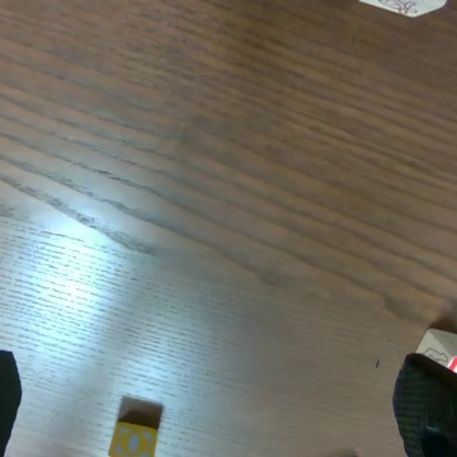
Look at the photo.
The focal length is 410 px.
- the yellow-faced cube seen at [139, 429] left or right of hand: left
- hand-cam up/down offset from the gripper's centerline to the yellow-faced cube seen at [139, 429]: 17.9 centimetres down
- the yellow-faced cube seen at [139, 429] approach depth from fingertips: 12.4 centimetres
